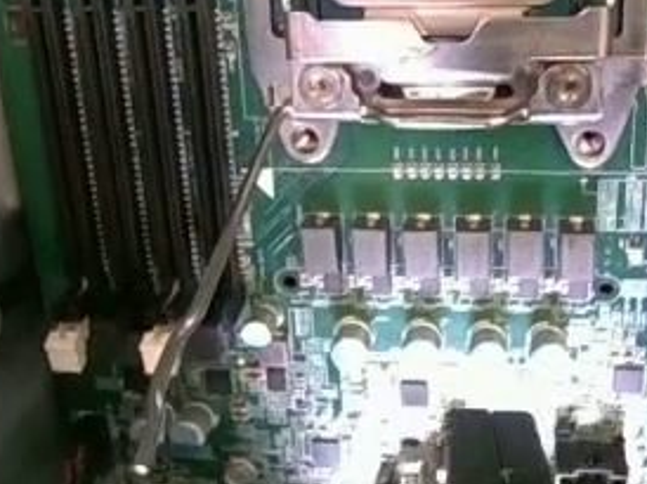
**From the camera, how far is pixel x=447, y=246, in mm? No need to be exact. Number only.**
192

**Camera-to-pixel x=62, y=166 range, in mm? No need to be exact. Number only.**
200

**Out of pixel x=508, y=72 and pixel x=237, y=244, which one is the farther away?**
pixel x=237, y=244

